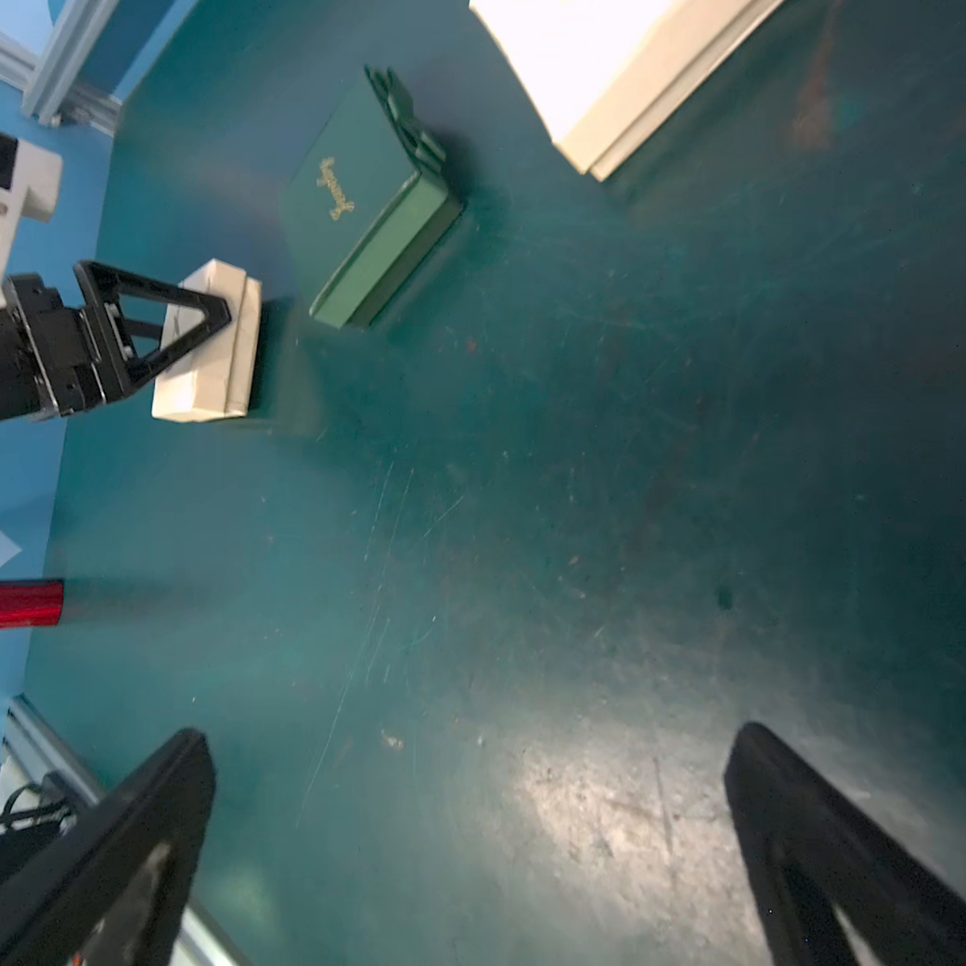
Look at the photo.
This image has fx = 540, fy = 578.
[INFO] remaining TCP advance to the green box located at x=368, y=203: 8.1 inches
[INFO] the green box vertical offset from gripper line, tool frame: up by 3.0 inches
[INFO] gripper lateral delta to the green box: left by 1.8 inches
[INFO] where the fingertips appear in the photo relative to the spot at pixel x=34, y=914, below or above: above
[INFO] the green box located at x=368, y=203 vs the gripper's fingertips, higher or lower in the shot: higher
